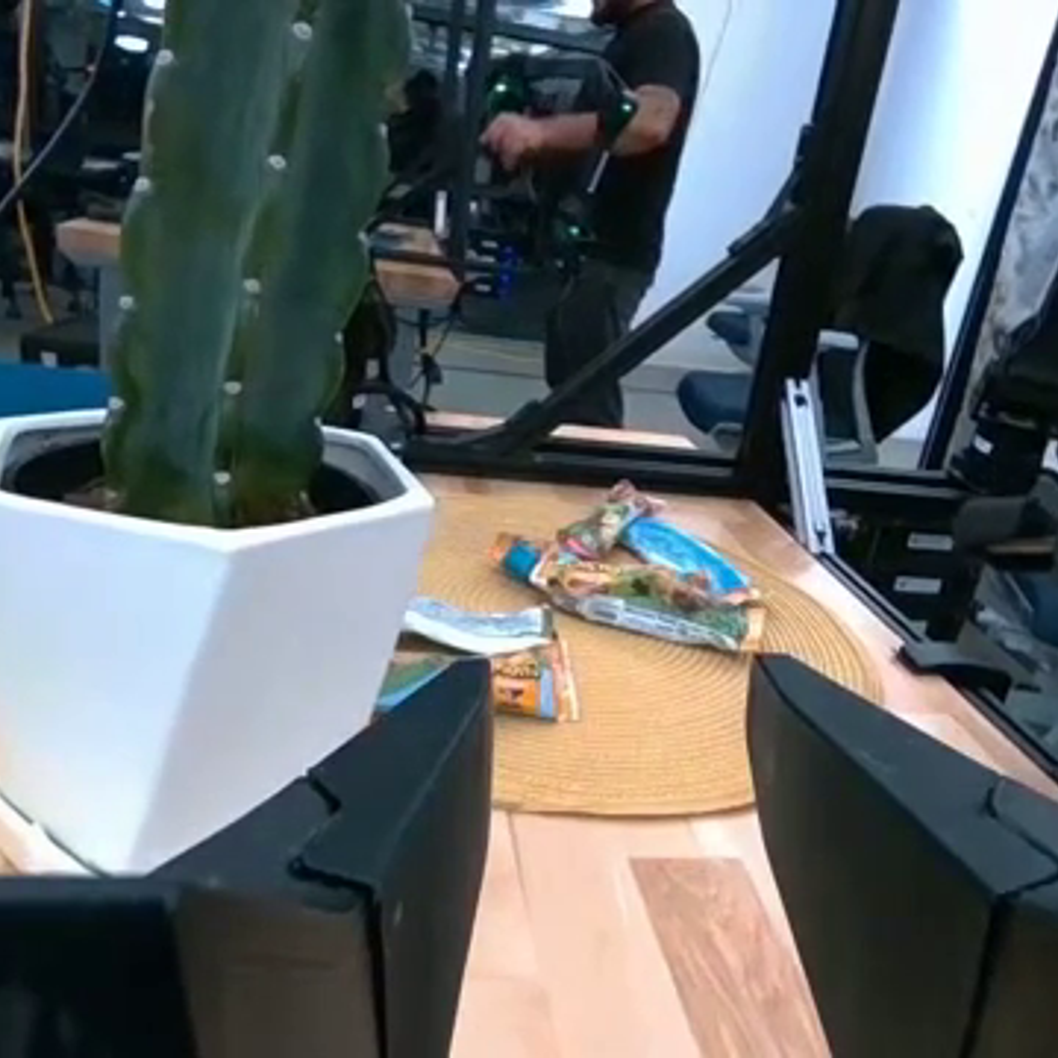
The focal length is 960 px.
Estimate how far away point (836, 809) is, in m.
0.081
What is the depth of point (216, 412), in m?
0.280
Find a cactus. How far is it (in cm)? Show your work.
Location: (277, 74)
Endpoints: (124, 232), (364, 276)
Apparent size = √((364 − 124)² + (276 − 232)²) = 244 px
Actual size ≈ 6.6 cm
Distance from the camera = focal length × actual size ÷ apparent size = 960 × 6.6 ÷ 244 = 26.0 cm
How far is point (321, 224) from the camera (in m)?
0.270
